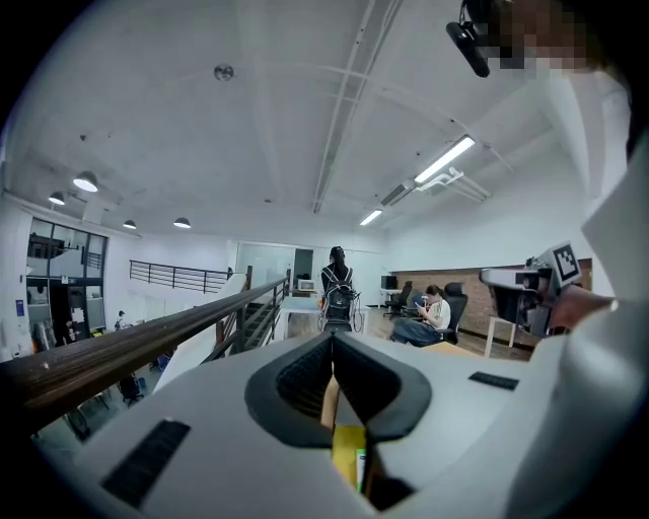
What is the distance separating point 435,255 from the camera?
3446 mm

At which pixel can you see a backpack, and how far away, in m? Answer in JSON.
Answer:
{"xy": [337, 289], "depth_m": 1.542}

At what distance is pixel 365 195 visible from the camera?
3930 millimetres

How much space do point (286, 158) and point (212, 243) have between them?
395.7 cm

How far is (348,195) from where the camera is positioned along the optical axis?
4.044 meters

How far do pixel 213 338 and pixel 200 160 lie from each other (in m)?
3.837

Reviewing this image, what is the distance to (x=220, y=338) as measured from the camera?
269.0 centimetres

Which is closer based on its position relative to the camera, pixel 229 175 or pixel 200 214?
pixel 229 175

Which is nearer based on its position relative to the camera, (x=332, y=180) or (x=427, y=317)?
(x=427, y=317)

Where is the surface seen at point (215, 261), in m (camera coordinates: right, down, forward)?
(-3.818, 0.078, 4.615)

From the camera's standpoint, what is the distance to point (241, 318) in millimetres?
843

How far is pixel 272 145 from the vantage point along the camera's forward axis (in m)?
2.378

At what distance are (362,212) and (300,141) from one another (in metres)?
3.200

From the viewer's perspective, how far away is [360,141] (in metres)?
2.184

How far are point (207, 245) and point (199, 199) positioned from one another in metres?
1.624

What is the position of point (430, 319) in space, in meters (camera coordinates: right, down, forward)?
(1.221, 0.719, 1.528)

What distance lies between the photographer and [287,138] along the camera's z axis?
2232mm
